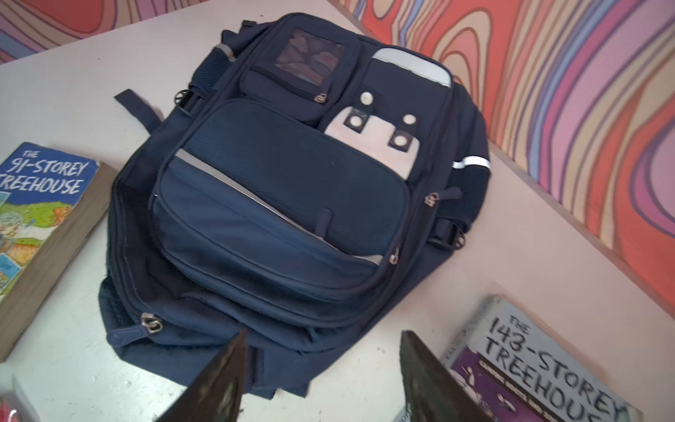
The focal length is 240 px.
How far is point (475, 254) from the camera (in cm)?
29.6
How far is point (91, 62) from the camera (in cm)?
36.9
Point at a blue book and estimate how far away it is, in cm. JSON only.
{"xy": [55, 185], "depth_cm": 25.4}
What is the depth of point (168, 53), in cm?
39.2
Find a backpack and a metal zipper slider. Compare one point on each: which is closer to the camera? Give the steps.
Backpack: at (301, 191), depth: about 25.8 cm
Metal zipper slider: at (453, 192), depth: about 29.5 cm
Depths: 25.8 < 29.5
Answer: backpack
